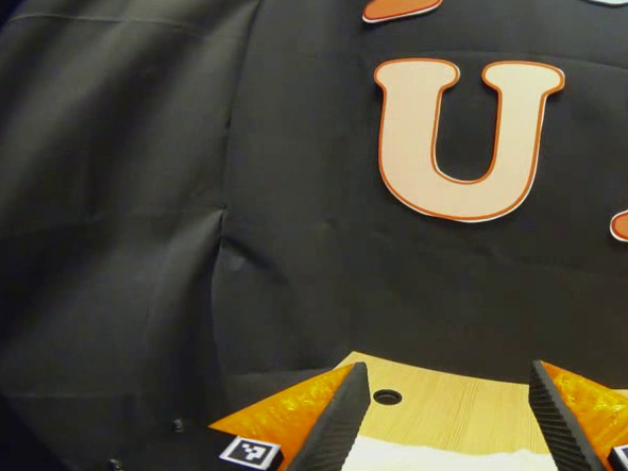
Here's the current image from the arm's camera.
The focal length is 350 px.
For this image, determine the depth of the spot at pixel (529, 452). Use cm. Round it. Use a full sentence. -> The depth of the spot at pixel (529, 452) is 35cm.
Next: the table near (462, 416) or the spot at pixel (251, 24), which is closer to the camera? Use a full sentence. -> Of the table near (462, 416) and the spot at pixel (251, 24), the camera is closer to the table near (462, 416).
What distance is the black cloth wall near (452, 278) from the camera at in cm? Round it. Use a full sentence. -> The camera depth at the black cloth wall near (452, 278) is 59cm.
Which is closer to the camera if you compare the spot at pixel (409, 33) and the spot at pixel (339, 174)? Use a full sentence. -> From the camera's viewpoint, the closer of the spot at pixel (409, 33) and the spot at pixel (339, 174) is the spot at pixel (409, 33).
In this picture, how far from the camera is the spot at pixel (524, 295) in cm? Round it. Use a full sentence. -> The camera's distance to the spot at pixel (524, 295) comes out to 50cm.
